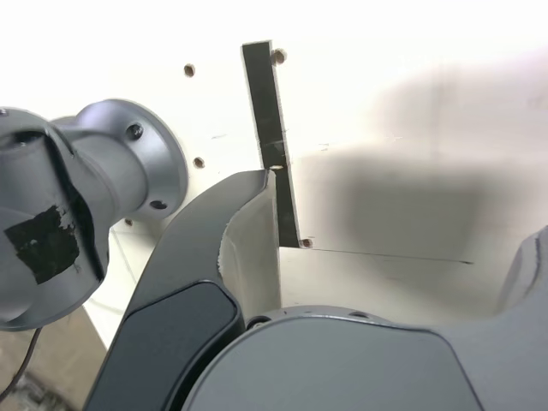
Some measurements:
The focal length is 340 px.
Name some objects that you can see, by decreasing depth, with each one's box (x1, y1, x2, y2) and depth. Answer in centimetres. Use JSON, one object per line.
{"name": "black tape strip", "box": [242, 42, 299, 247], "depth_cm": 21.4}
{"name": "black tape strip", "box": [4, 206, 80, 284], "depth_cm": 18.5}

